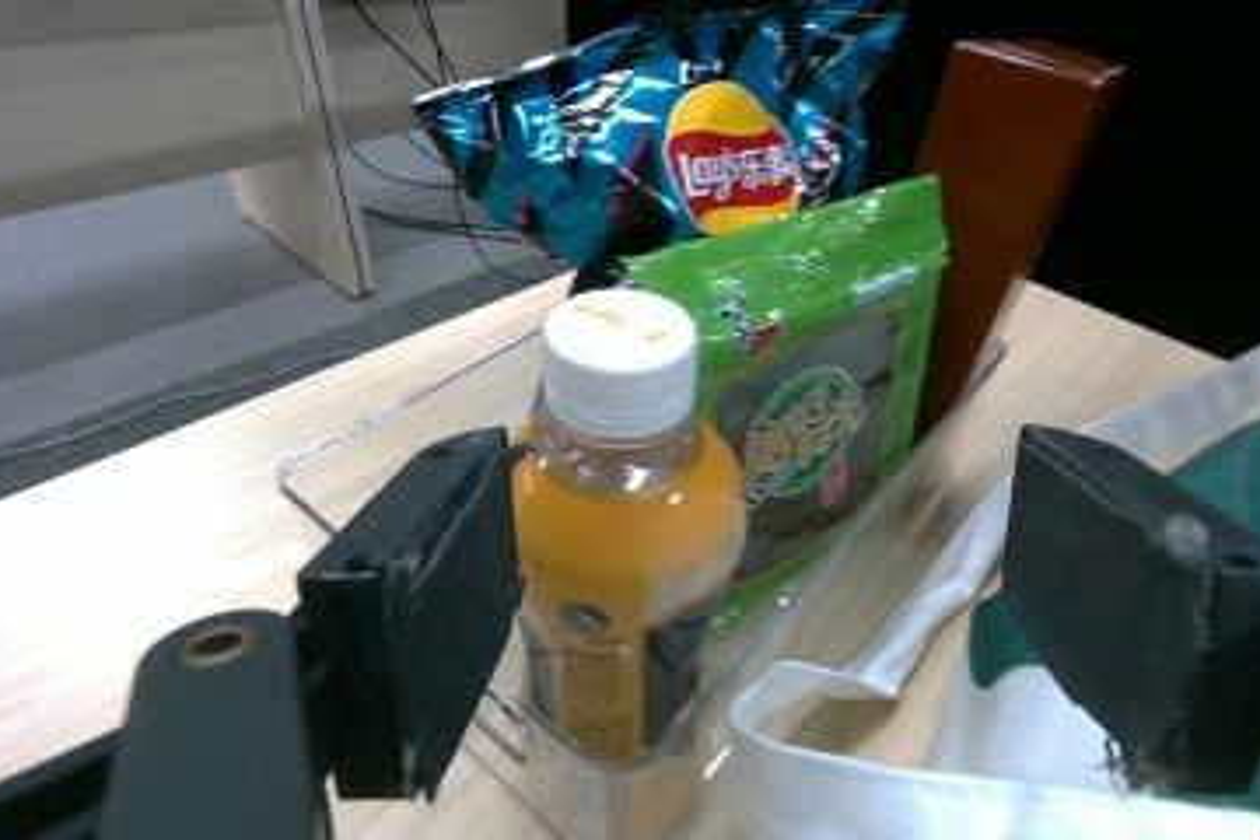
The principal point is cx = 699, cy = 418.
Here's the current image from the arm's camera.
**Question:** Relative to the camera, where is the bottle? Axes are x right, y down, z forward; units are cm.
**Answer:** (-1.5, 1.7, 15.5)

